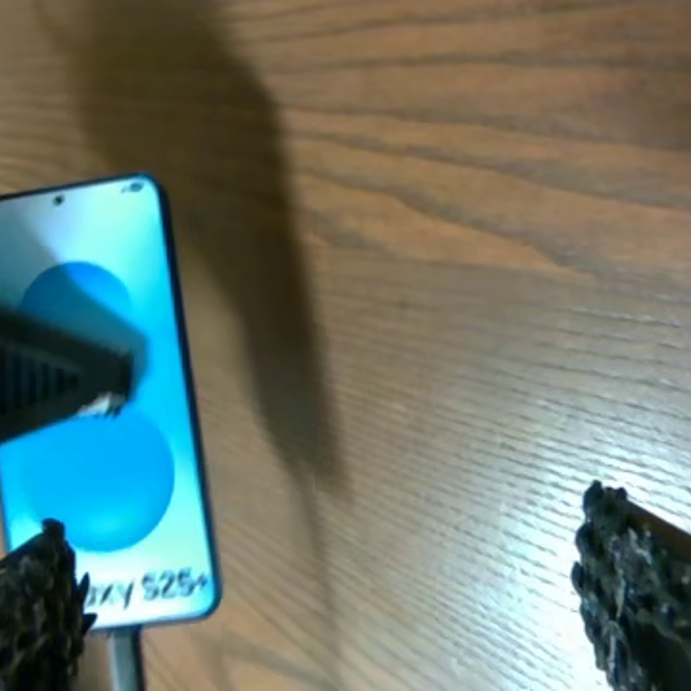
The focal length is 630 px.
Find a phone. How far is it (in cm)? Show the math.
Location: (71, 248)
Opposite edges: (61, 187), (121, 624)
Size in the image = sqrt((121 - 61)^2 + (624 - 187)^2) = 441 px
Actual size: about 15.5 cm
Depth = focal length * actual size / size in the image = 630 * 15.5 / 441 = 22.1 cm
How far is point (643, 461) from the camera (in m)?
0.165
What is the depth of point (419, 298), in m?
0.208
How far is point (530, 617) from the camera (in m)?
0.194
